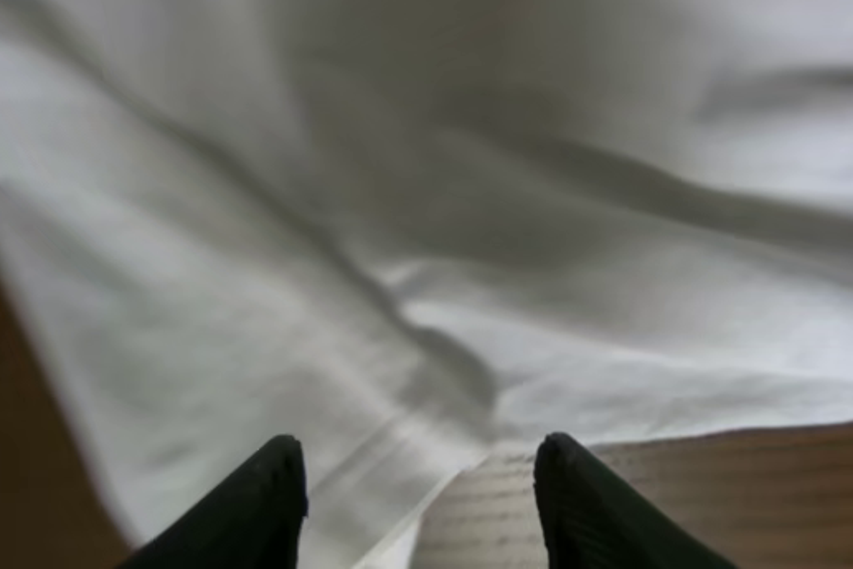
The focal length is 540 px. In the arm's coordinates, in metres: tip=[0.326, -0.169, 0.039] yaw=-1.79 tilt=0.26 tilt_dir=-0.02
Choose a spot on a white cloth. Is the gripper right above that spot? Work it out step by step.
White cloth: at (414, 220)
Where the gripper would land: (428, 363)
Error right in the image ≈ -0.004 m
Error up in the image ≈ 0.038 m
Image right, in the arm's axes = (cos(yaw), sin(yaw)) = (cos(-1.79), sin(-1.79)) = (-0.217, -0.976)
Image up, in the arm's axes = (-sin(yaw), cos(yaw)) = (0.976, -0.217)
Move = error right * image right + error up * image up = -0.004 * (-0.217, -0.976) + 0.038 * (0.976, -0.217) = (0.038, -0.004) m
Target = tip + move = (0.326, -0.169) + (0.038, -0.004) = (0.364, -0.173) m
Distance to move = sqrt(0.038^2 + (-0.004)^2) = 0.038 m
Lined up (within 0.02 m)? 0.038 >= 0.02, so no
